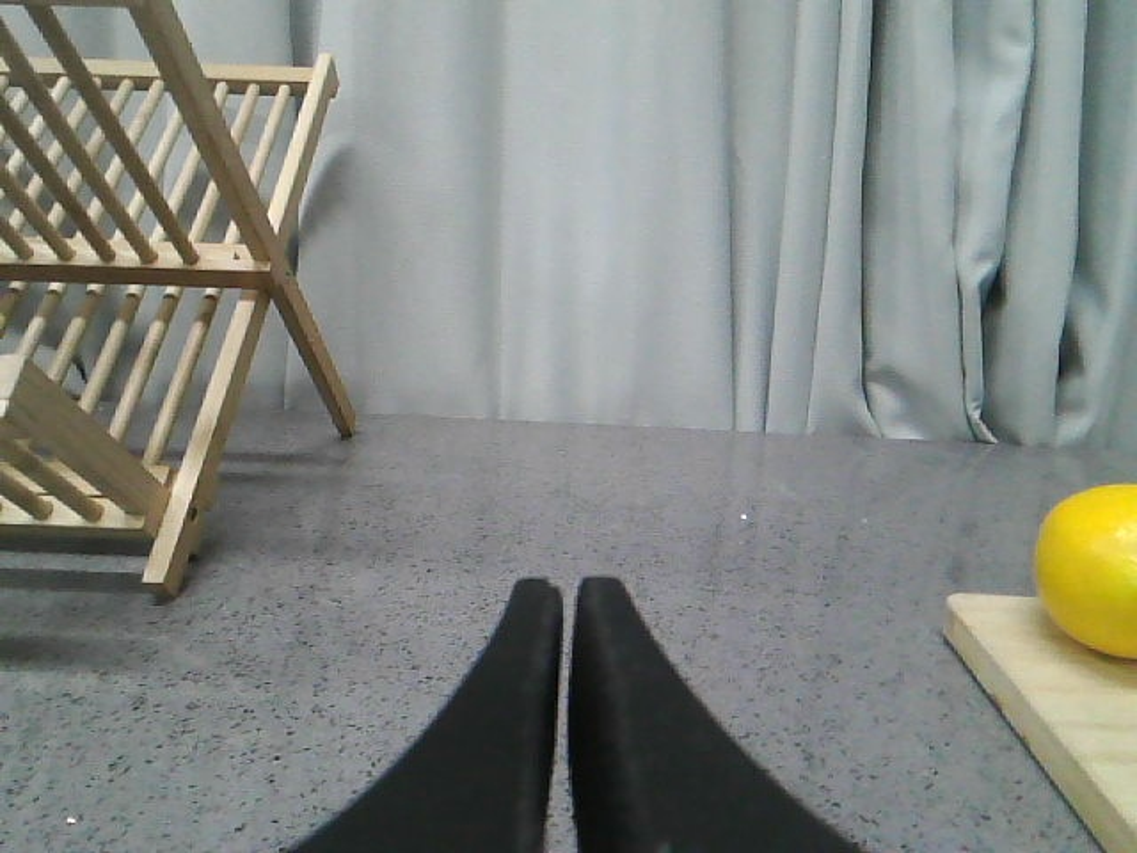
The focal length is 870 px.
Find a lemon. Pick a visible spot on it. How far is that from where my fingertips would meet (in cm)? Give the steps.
Where the fingertips would meet: pixel (566, 640), depth ≈ 11.6 cm
Lemon: pixel (1093, 571), depth ≈ 31.4 cm
Ahead = object depth - fingertip depth = 31.4 - 11.6 = 19.8 cm
Right of the fingertips ≈ 18.6 cm
Down from the fingertips ≈ 3.1 cm
Total distance = sqrt(ahead^2 + right^2 + down^2) = sqrt(19.8^2 + 18.6^2 + 3.1^2) = 27.3 cm
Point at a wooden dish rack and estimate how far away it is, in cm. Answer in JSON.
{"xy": [132, 286], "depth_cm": 50.5}
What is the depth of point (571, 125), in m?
0.68
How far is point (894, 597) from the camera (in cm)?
42.2
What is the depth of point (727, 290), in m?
0.70
